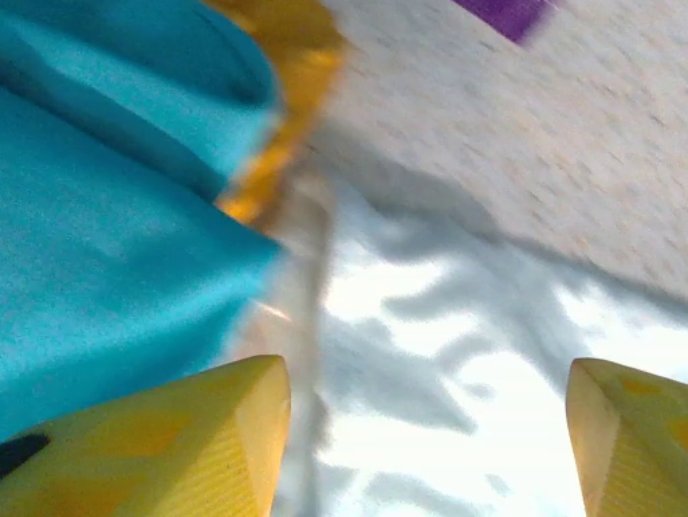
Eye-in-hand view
If this photo were cut into a left photo and a right photo, which one, left or right, would the teal t-shirt @ column 99, row 222 mostly be missing from?

right

Should a person facing the camera turn right to look at the teal t-shirt @ column 99, row 222?

yes

